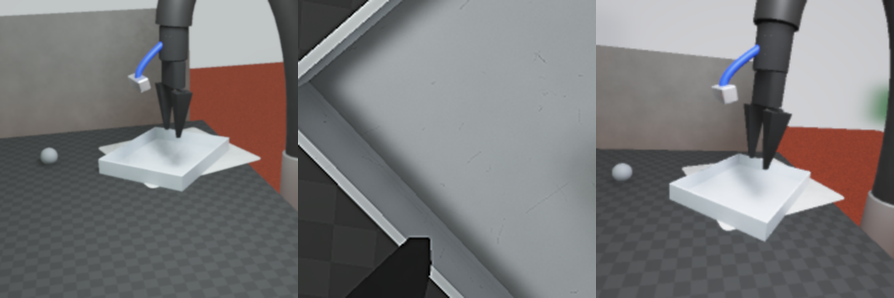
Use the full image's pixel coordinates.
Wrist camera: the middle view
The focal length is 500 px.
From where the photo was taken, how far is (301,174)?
24.4cm

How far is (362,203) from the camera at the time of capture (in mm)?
204

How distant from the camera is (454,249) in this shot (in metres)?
0.232

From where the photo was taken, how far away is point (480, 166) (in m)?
0.226

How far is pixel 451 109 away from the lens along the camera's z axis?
21.8 cm

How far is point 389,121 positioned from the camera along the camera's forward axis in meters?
0.225

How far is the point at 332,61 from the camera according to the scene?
0.218 m

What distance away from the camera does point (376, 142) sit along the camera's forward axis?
0.751 feet
